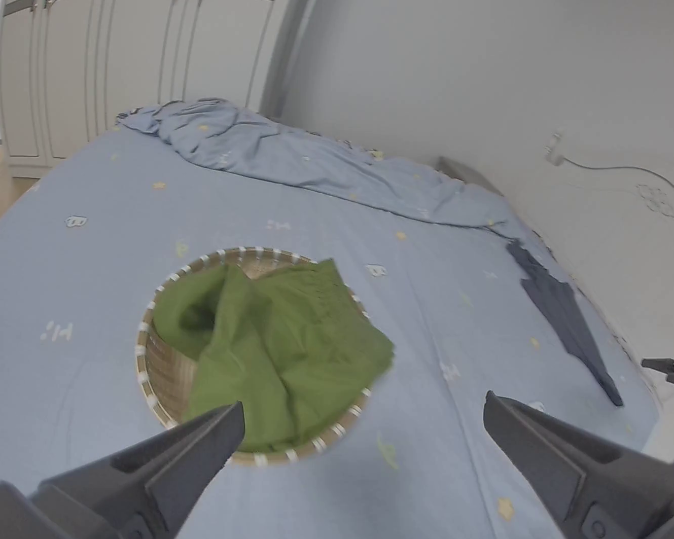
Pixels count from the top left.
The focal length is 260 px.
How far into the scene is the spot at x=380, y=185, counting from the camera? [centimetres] 80
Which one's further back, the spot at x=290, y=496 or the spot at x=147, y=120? spot at x=147, y=120
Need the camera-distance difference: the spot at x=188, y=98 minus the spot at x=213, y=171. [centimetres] 30
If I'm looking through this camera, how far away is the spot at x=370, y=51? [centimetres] 126
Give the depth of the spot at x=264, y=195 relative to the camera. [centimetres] 63
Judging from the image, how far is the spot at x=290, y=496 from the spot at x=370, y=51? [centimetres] 185
